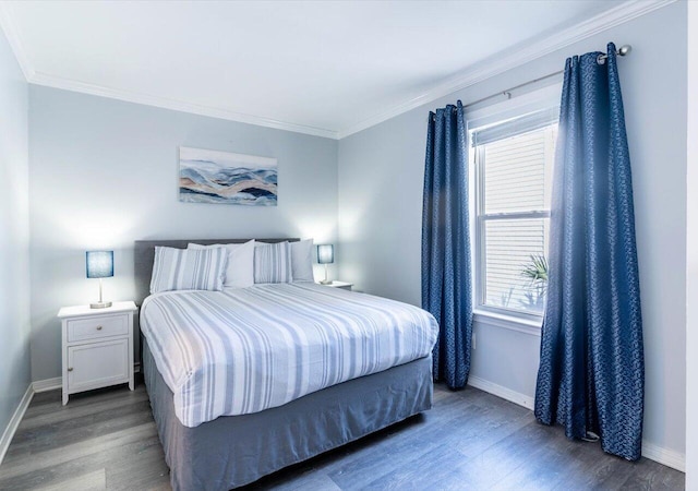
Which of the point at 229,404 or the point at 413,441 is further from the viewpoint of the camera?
the point at 413,441

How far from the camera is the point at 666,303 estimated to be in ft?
6.49

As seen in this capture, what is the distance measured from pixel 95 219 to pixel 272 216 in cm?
166

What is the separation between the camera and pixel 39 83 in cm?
294

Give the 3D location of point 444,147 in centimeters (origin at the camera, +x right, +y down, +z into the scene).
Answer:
(81, -82, 309)

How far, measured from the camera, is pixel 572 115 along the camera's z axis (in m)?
2.24

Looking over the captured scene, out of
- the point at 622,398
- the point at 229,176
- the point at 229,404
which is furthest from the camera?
the point at 229,176

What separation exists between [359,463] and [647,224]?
2078 mm

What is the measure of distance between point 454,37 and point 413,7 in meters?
0.45

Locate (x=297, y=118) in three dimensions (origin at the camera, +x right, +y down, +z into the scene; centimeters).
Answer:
(-58, -142, 411)

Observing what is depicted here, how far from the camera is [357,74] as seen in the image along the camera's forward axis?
119 inches

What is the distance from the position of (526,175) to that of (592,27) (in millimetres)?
965

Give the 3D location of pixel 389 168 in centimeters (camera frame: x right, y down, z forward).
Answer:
(43, -80, 383)

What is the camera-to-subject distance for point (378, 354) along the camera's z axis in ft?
7.00

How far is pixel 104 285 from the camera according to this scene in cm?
320

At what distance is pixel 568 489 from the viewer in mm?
1798

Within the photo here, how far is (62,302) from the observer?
9.99 ft

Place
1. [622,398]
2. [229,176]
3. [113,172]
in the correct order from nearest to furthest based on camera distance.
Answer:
[622,398] < [113,172] < [229,176]

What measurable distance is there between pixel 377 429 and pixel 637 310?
5.26ft

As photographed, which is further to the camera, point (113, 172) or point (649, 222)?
point (113, 172)

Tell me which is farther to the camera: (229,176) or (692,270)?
(229,176)

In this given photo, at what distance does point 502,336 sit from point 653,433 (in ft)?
3.26

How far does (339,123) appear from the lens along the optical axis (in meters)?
4.32
